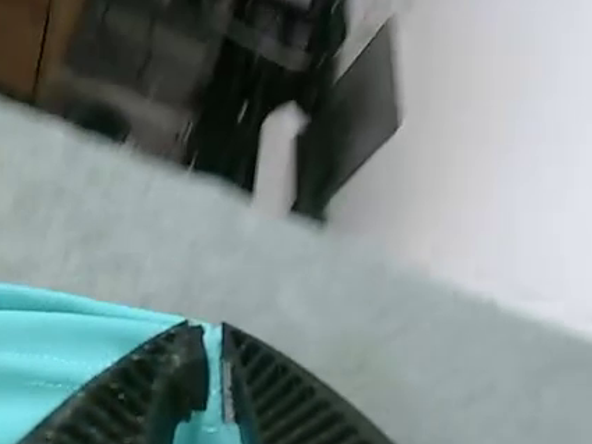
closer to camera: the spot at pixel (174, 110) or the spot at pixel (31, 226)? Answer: That's the spot at pixel (31, 226).
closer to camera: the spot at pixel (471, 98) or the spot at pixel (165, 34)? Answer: That's the spot at pixel (471, 98).
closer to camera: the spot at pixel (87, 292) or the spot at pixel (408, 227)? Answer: That's the spot at pixel (87, 292).
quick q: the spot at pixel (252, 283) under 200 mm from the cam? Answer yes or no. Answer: no
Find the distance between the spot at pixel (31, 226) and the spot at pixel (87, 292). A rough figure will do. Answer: Straight line: 48 mm.
